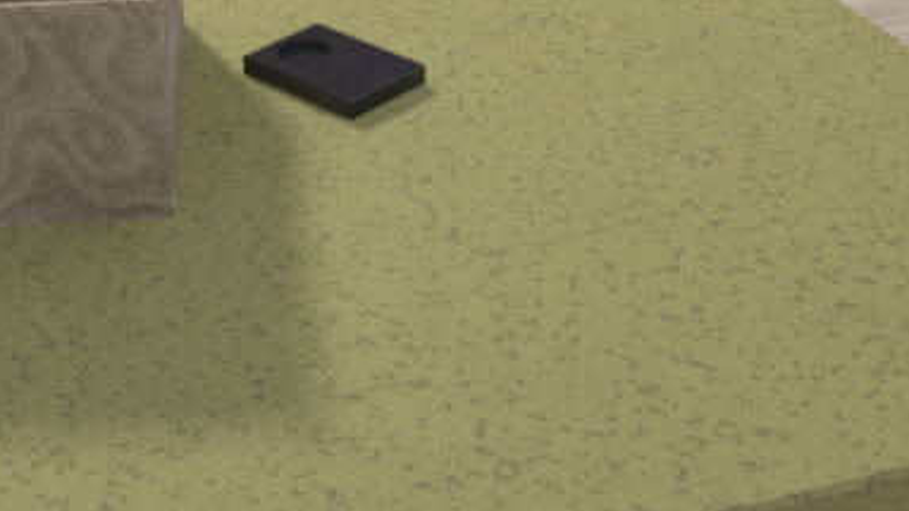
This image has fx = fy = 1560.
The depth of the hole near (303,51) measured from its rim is 0.4 centimetres.
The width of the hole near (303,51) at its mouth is 2.3 centimetres.
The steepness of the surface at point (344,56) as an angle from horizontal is 0 deg.
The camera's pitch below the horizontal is 33 deg.
